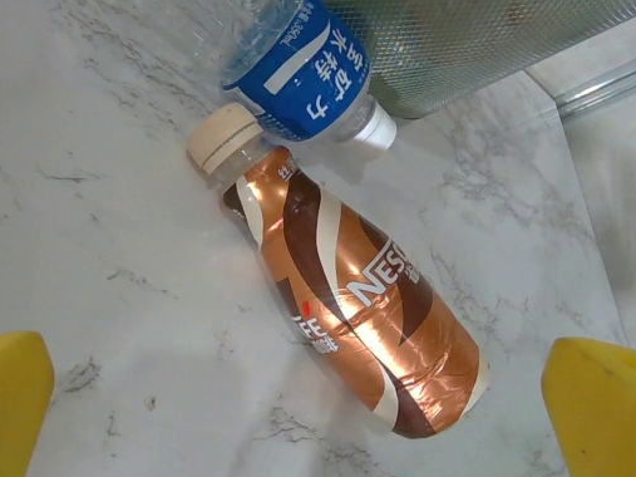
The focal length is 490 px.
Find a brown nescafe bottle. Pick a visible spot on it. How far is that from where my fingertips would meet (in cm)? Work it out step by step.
Where the fingertips would meet: at (296, 360), depth ≈ 9.5 cm
Brown nescafe bottle: at (361, 303), depth ≈ 19.6 cm
Forward = object depth - fingertip depth = 19.6 - 9.5 = 10.1 cm
Right of the fingertips ≈ 2.7 cm
Down from the fingertips ≈ 0.8 cm
Straight-line distance = sqrt(forward^2 + right^2 + down^2) = sqrt(10.1^2 + 2.7^2 + 0.8^2) = 10.5 cm
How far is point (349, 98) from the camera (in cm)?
23.0
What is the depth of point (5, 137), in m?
0.171
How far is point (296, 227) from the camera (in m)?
0.203
